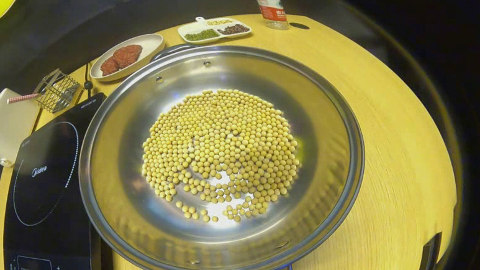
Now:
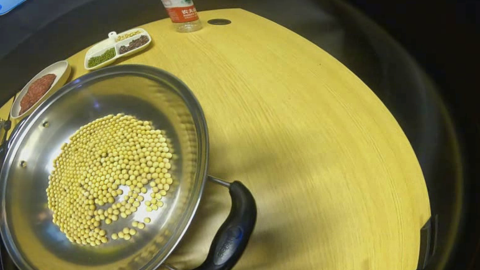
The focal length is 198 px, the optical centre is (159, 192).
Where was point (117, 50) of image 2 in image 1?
[218, 32]
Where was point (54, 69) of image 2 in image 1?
[141, 41]
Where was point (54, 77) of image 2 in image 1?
[141, 48]
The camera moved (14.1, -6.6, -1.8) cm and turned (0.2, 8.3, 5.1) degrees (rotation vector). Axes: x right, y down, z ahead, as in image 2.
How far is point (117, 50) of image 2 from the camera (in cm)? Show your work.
In image 1: (218, 32)
Lens distortion: too large to triangulate
Depth ~ 31.4 cm
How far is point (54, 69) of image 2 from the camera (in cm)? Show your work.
In image 1: (141, 41)
Lens distortion: too large to triangulate
Depth ~ 38.8 cm
